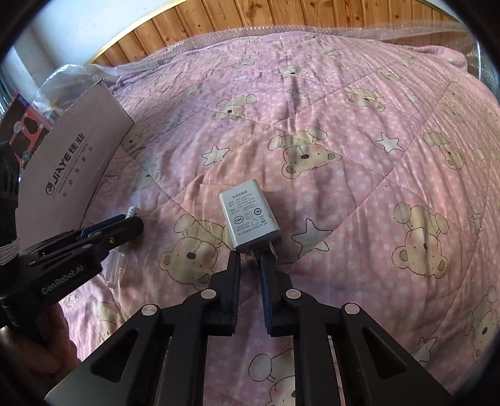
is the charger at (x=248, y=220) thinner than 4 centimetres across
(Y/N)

Y.

